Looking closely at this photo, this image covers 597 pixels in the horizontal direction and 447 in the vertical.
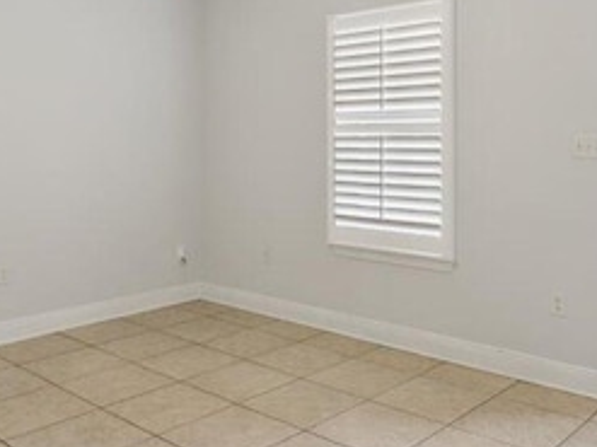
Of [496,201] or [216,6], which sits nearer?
[496,201]

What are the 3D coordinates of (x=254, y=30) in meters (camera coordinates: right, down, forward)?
(-0.33, -1.49, 5.06)

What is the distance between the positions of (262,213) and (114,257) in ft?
3.67

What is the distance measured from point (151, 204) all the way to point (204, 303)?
906mm

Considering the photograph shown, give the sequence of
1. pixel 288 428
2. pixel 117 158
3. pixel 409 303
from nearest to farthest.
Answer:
pixel 288 428 < pixel 409 303 < pixel 117 158

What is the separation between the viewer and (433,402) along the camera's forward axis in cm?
352

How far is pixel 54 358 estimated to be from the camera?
14.1 feet

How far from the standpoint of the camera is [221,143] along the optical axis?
214 inches

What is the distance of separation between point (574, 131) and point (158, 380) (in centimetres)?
261

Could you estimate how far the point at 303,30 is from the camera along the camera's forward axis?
4.73 metres

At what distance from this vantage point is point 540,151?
11.8 feet

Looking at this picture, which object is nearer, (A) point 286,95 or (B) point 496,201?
(B) point 496,201

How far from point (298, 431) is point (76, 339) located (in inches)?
81.0

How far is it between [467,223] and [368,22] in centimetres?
147

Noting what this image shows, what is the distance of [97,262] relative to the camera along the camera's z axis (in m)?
5.04

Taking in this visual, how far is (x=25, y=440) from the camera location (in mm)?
3192

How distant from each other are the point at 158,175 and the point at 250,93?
3.15 ft

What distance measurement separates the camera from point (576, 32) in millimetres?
3354

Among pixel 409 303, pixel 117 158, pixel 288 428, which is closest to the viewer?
pixel 288 428

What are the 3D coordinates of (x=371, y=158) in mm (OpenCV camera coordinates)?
(485, -444, 4416)

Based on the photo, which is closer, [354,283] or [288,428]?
[288,428]

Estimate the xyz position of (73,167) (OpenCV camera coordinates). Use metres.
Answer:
(-1.56, -0.41, 4.82)

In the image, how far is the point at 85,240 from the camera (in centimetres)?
495
